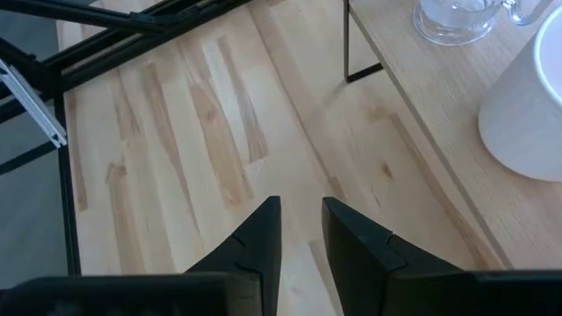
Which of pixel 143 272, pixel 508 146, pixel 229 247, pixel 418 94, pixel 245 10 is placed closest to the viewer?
pixel 229 247

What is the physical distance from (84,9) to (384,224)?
51.9 cm

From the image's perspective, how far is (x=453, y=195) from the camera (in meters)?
0.355

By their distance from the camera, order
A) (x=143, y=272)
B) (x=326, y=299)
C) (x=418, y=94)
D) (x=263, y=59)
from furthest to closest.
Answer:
1. (x=263, y=59)
2. (x=143, y=272)
3. (x=326, y=299)
4. (x=418, y=94)

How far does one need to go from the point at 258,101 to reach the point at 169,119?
0.147 m

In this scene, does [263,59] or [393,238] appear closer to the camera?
[393,238]

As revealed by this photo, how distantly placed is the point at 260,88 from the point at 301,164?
13.9 centimetres

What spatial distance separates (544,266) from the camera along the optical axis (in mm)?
195

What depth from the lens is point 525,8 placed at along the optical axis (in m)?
0.248

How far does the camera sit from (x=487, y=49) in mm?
248

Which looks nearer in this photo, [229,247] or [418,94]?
[229,247]

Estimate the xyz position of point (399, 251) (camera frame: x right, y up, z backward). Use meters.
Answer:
(0.027, -0.021, -0.069)

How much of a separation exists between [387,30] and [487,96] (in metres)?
0.110

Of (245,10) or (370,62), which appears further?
(245,10)

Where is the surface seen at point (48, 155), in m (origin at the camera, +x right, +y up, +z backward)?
(-0.398, 0.004, -0.507)

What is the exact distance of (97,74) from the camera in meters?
0.542

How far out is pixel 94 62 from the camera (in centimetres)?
53.7

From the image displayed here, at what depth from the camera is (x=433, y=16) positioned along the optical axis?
258 mm

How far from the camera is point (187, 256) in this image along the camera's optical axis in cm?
40.1

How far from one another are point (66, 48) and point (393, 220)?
644 mm

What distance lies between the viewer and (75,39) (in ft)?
1.870

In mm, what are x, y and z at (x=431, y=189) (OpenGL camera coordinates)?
(182, -38, -362)

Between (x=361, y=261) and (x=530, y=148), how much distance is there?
0.554 feet
